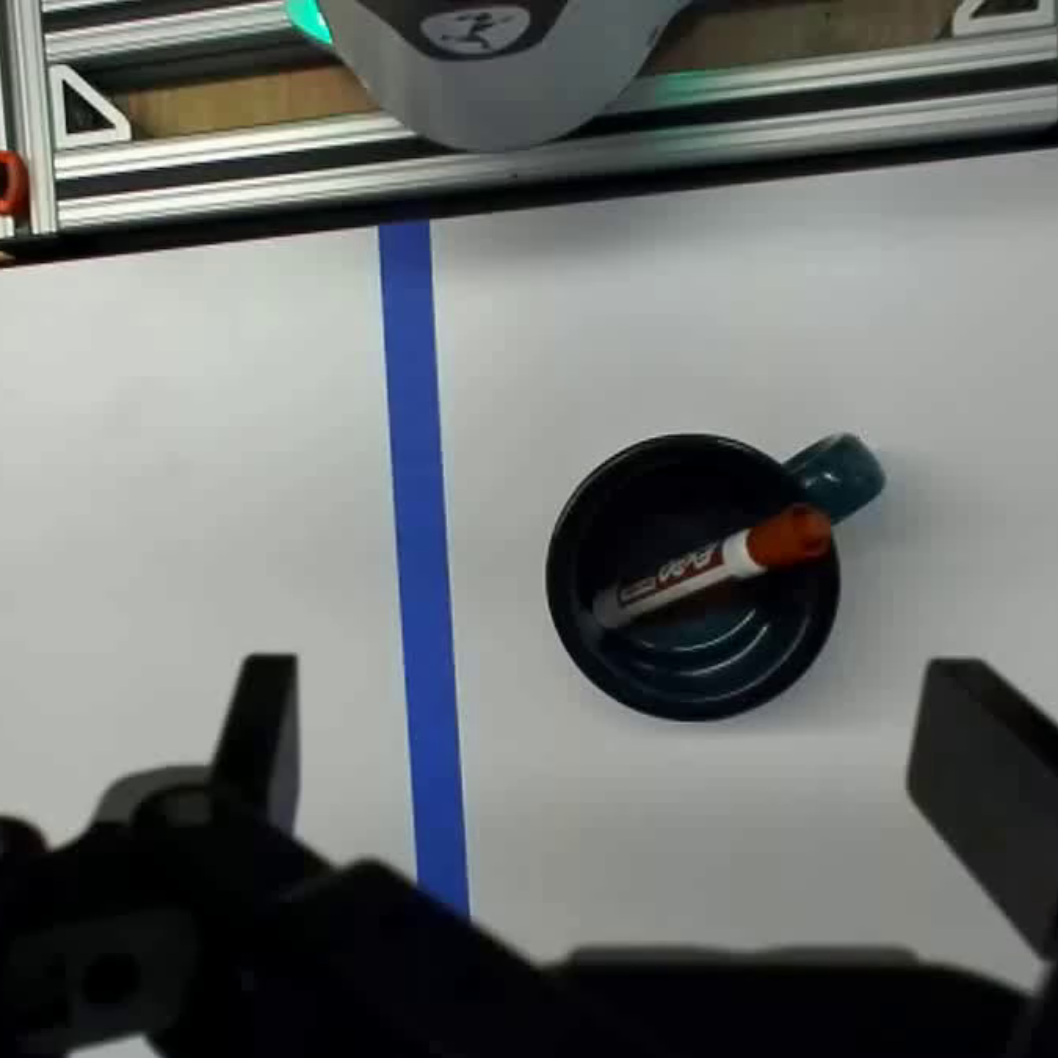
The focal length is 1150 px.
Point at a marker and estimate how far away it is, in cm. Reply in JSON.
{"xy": [787, 543], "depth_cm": 38.7}
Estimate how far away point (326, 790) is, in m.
0.545
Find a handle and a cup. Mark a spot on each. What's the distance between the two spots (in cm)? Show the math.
Handle: pixel (836, 467), depth ≈ 41.2 cm
Cup: pixel (702, 660), depth ≈ 44.3 cm
Difference in the image plane ≈ 8.2 cm
Depth difference = 44.3 − 41.2 = 3.1 cm
Straight-line distance = √(difference in the image plane² + depth difference²) = √(8.2² + 3.1²) = 8.8 cm
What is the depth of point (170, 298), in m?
0.541
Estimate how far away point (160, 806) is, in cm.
11.5
